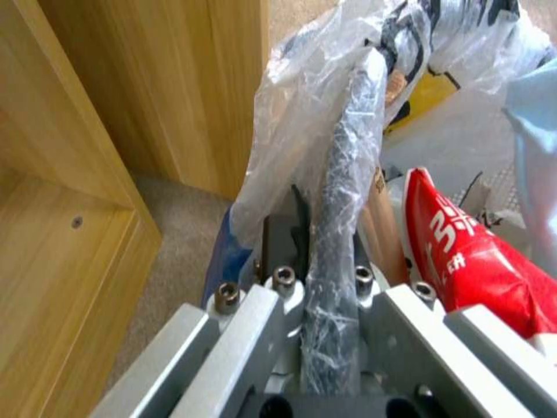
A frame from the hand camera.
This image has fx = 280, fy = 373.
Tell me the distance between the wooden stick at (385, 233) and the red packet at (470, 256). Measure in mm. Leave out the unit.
43
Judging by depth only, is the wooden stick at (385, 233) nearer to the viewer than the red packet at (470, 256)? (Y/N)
N
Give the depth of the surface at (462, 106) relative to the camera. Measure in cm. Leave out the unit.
15.1
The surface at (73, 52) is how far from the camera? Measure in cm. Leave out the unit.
36.2
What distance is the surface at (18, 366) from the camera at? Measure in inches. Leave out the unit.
12.3
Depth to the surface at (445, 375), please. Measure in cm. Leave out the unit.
6.3
